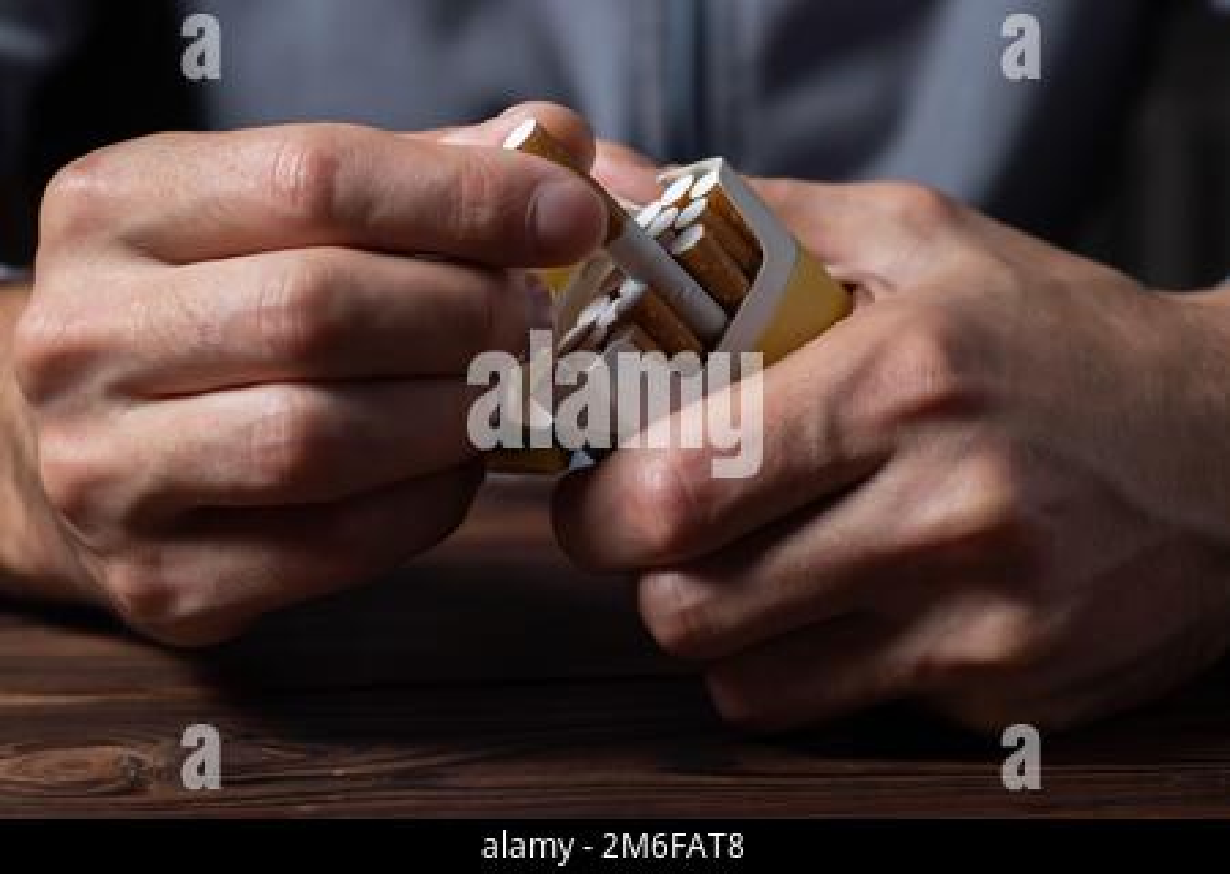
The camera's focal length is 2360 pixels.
The open cigarette pack located at [681, 279] closer than 30 centimetres to the lens? Yes or no?

No.

Camera-to-cigarette located at [632, 241] range? No need to be exact.

About 45 centimetres.

Distance of the spot at pixel [457, 252] from the lens? No need to be exact.

About 44 centimetres.

Could you estimate how far the spot at pixel [1020, 602] is from the camera? No need to be exact.

About 46 centimetres.

Compute the depth of the spot at pixel [654, 236] in camera coordinates. No need to be exact.

About 46 centimetres.

I want to know how far the spot at pixel [619, 370] is from the camera. No need to be exact.

About 45 centimetres.

